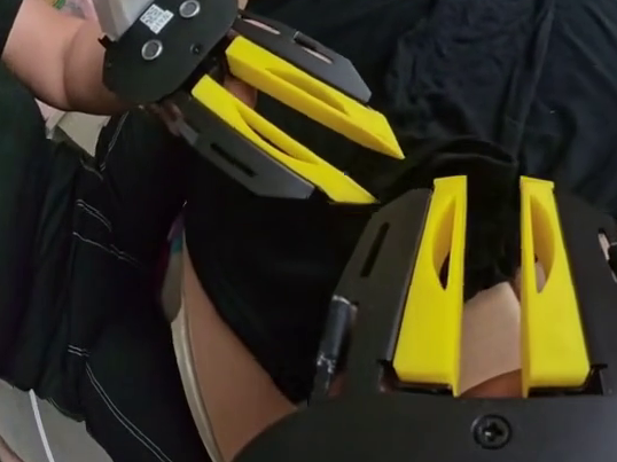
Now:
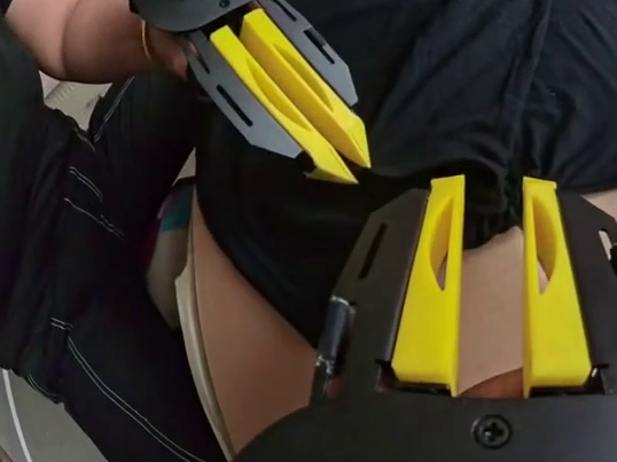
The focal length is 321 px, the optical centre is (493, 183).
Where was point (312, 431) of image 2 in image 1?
on the gripper
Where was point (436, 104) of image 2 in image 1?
[418, 132]
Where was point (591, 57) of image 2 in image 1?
[598, 61]
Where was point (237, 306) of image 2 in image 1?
[228, 355]
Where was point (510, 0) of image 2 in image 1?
out of view
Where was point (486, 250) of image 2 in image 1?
[471, 305]
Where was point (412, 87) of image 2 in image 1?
[393, 112]
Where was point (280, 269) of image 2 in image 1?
[262, 322]
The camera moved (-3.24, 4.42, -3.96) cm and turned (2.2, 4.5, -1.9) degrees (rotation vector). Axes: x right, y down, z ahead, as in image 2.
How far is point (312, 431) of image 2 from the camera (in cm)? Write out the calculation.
Same point in image 1: it moves with the camera, so can't triangulate
Depth: about 4.1 cm
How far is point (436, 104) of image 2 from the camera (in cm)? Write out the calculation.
Same point in image 1: (418, 132)
Lens distortion: small
With the camera's turn undone = (418, 132) rotated by (-2.2, -4.5, 1.9) degrees = (393, 141)
Disparity in x = 393 - 436 = -43 px
Pixels from centre = 393 - 493 = -100 px
Depth = (focal length * move right - pixels from centre * move ahead) / disparity = (321 * (-3.24) - (-100) * (-3.96)) / (-43) = (-1040.04 - 396) / (-43) = -1436.04 / (-43) = 33.4 cm
